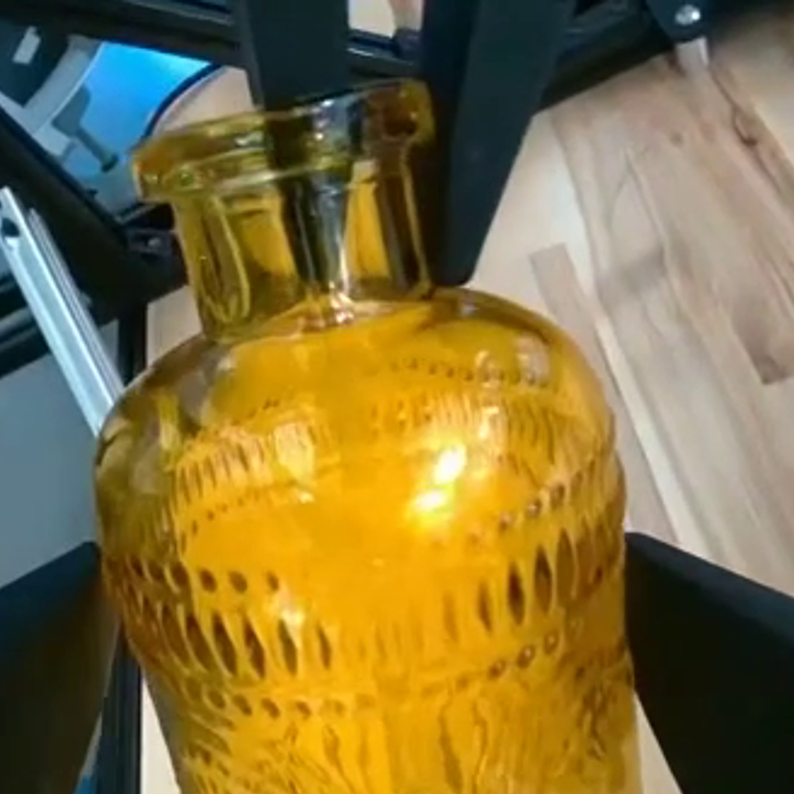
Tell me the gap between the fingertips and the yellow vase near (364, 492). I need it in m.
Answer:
Approx. 0.035 metres.
